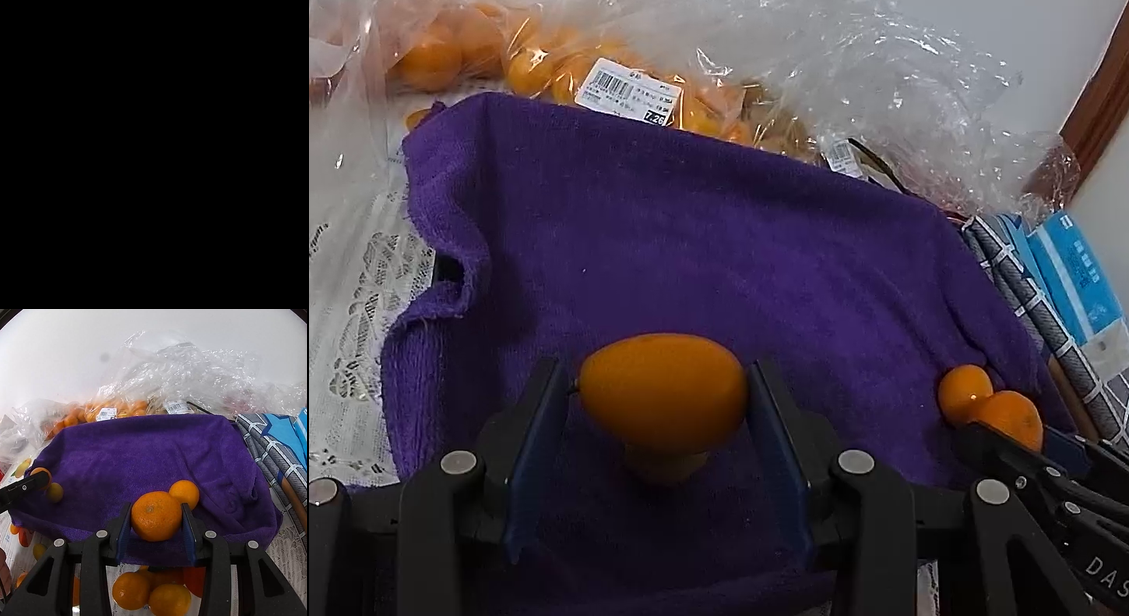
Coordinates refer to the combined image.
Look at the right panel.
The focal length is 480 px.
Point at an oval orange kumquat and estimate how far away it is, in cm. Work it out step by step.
Pixel: (663, 390)
Endpoints: (662, 333), (662, 453)
Apparent size = 453 − 333 = 120 px
Actual size ≈ 2.9 cm
Depth = focal length × actual size / apparent size = 480 × 2.9 / 120 = 11.6 cm
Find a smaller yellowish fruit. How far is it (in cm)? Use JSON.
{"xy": [663, 466], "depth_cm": 12.7}
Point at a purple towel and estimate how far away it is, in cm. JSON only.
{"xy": [701, 247], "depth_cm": 23.2}
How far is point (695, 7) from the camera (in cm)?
31.8
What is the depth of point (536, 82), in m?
0.274
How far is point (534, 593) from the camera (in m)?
0.097
